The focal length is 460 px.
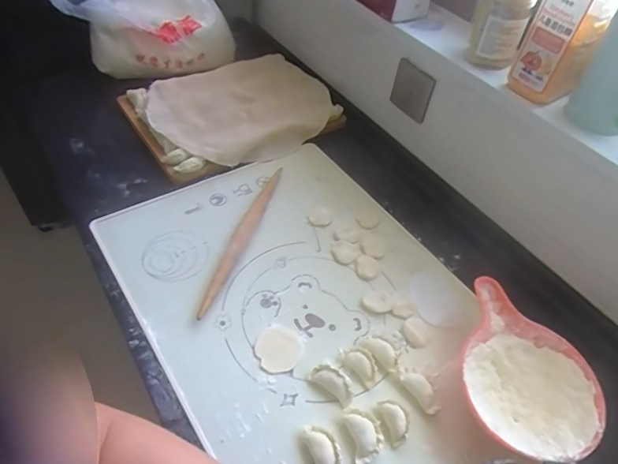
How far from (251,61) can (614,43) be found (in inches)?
27.63

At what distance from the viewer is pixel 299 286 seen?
701mm

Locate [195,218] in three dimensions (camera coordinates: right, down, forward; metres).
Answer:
(-0.197, -0.023, 0.795)

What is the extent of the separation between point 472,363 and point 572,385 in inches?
4.74

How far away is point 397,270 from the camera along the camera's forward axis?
28.58 inches

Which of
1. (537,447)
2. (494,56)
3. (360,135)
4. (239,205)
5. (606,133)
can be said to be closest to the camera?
(537,447)

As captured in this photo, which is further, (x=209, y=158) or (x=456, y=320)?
(x=209, y=158)

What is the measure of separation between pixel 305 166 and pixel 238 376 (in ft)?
1.497

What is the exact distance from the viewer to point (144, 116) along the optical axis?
2.858ft

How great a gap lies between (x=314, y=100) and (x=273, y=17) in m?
0.227

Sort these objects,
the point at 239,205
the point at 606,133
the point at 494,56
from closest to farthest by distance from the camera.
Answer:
the point at 606,133 → the point at 494,56 → the point at 239,205

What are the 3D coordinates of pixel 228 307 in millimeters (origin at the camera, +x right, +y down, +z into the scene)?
(-117, 109, 659)

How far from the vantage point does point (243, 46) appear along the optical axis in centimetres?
105.5

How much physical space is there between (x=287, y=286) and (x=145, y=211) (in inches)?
11.47

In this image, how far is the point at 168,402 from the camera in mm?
579

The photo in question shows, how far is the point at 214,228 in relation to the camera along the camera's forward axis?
77.7 centimetres

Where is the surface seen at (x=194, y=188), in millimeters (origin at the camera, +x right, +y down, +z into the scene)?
(-212, -79, 843)

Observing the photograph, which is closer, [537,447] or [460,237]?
[537,447]

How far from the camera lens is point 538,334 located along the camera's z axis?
2.000 ft

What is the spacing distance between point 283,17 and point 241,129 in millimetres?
323

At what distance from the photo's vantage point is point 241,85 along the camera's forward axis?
39.04 inches

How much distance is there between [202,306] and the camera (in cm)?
64.6

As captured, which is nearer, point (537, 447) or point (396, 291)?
point (537, 447)
